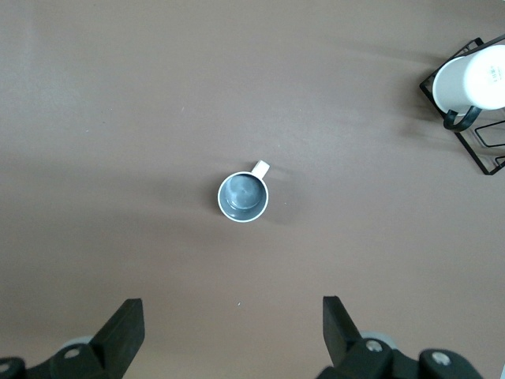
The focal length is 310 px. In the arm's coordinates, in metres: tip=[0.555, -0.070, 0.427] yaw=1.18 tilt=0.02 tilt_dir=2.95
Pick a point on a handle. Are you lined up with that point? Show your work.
Handle: at (262, 166)
Spot straight below the gripper: (247, 201)
Error right in the image ~ 0.028 m
Error up in the image ~ 0.065 m
Image right, in the arm's axes = (cos(yaw), sin(yaw)) = (cos(1.18), sin(1.18)) = (0.381, 0.925)
Image up, in the arm's axes = (-sin(yaw), cos(yaw)) = (-0.925, 0.381)
Move = error right * image right + error up * image up = 0.028 * (0.381, 0.925) + 0.065 * (-0.925, 0.381) = (-0.049, 0.051) m
Goal = tip + move = (0.555, -0.070) + (-0.049, 0.051) = (0.506, -0.019) m
Length of the move = sqrt((-0.049)**2 + 0.051**2) = 0.071 m
Lined up (within 0.02 m)? 0.071 >= 0.02, so no
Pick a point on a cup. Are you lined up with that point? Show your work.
Cup: at (242, 193)
Spot straight below the gripper: (247, 201)
Error right in the image ~ -0.009 m
Error up in the image ~ 0.014 m
Image right, in the arm's axes = (cos(yaw), sin(yaw)) = (cos(1.18), sin(1.18)) = (0.381, 0.925)
Image up, in the arm's axes = (-sin(yaw), cos(yaw)) = (-0.925, 0.381)
Move = error right * image right + error up * image up = -0.009 * (0.381, 0.925) + 0.014 * (-0.925, 0.381) = (-0.016, -0.003) m
Goal = tip + move = (0.555, -0.070) + (-0.016, -0.003) = (0.539, -0.073) m
Length of the move = sqrt((-0.016)**2 + (-0.003)**2) = 0.016 m
Lined up (within 0.02 m)? 0.016 < 0.02, so yes
